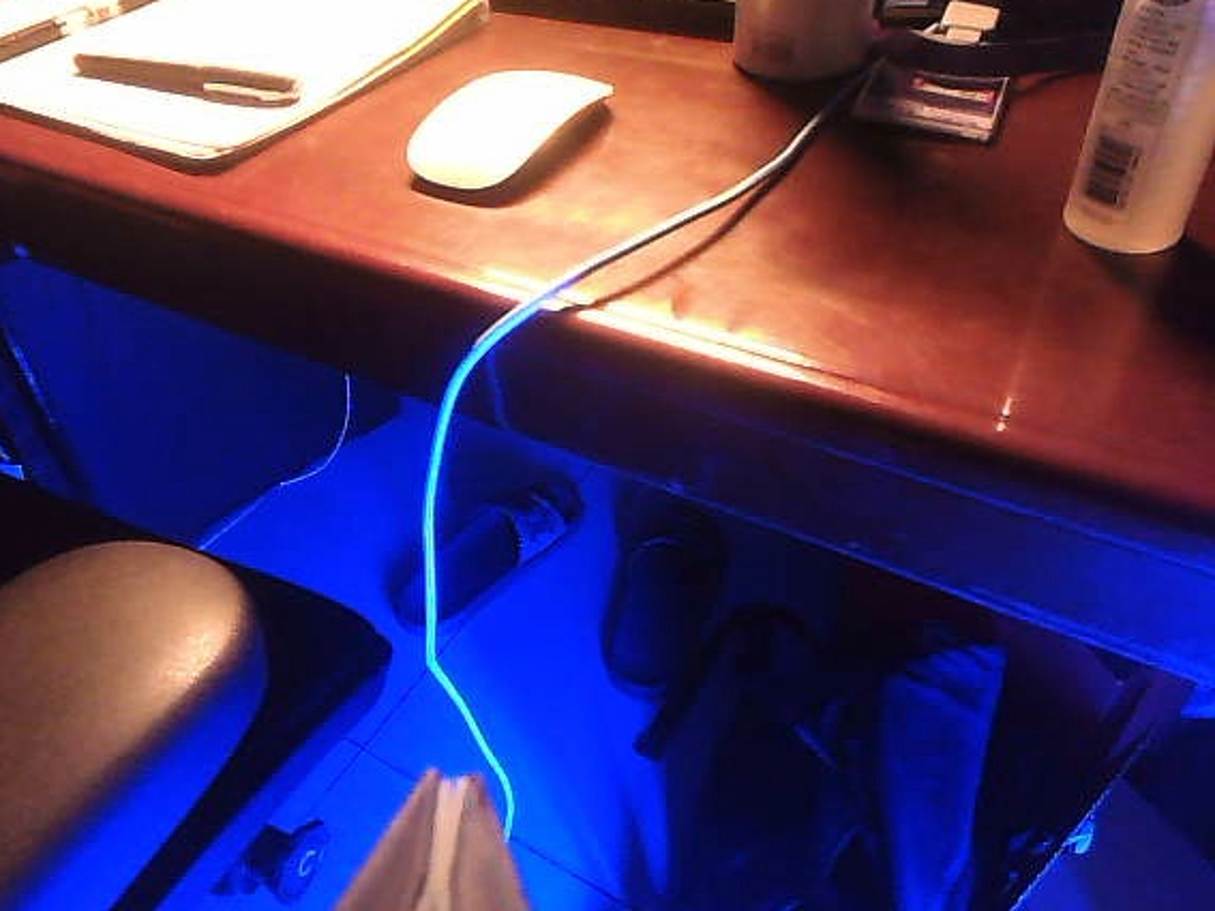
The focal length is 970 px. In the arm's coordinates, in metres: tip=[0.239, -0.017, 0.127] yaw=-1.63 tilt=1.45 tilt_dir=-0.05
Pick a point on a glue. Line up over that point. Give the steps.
Glue: at (1141, 86)
Spot straight below the gripper: below the image
Error right in the image ≈ 0.189 m
Error up in the image ≈ 0.252 m
Image right, in the arm's axes = (cos(yaw), sin(yaw)) = (cos(-1.63), sin(-1.63)) = (-0.059, -0.998)
Image up, in the arm's axes = (-sin(yaw), cos(yaw)) = (0.998, -0.059)
Move = error right · image right + error up · image up = 0.189 · (-0.059, -0.998) + 0.252 · (0.998, -0.059) = (0.240, -0.203) m
Target = tip + move = (0.239, -0.017) + (0.240, -0.203) = (0.479, -0.220) m
Distance to move = √(0.240² + (-0.203)²) = 0.314 m
Lined up already (within 0.02 m)? 0.314 ≥ 0.02, so no
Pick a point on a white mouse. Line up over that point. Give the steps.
White mouse: at (511, 123)
Spot straight below the gripper: below the image
Error right in the image ≈ -0.016 m
Error up in the image ≈ 0.354 m
Image right, in the arm's axes = (cos(yaw), sin(yaw)) = (cos(-1.63), sin(-1.63)) = (-0.059, -0.998)
Image up, in the arm's axes = (-sin(yaw), cos(yaw)) = (0.998, -0.059)
Move = error right · image right + error up · image up = -0.016 · (-0.059, -0.998) + 0.354 · (0.998, -0.059) = (0.354, -0.005) m
Target = tip + move = (0.239, -0.017) + (0.354, -0.005) = (0.593, -0.022) m
Distance to move = √(0.354² + (-0.005)²) = 0.354 m
Lined up already (within 0.02 m)? 0.354 ≥ 0.02, so no
